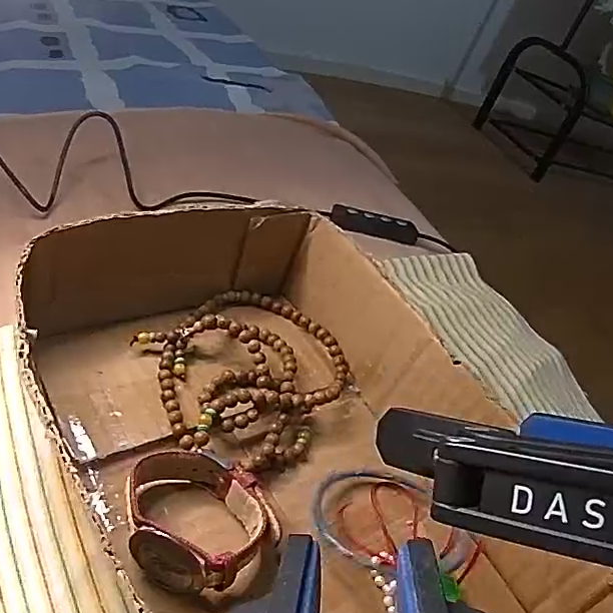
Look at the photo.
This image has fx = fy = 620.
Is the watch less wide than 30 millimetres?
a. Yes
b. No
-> b. No
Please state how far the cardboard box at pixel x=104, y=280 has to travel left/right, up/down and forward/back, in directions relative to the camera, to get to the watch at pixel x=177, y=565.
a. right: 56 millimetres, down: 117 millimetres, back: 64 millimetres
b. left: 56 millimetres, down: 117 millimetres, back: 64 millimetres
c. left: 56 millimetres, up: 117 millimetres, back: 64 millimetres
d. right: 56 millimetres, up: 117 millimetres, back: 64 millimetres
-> a. right: 56 millimetres, down: 117 millimetres, back: 64 millimetres
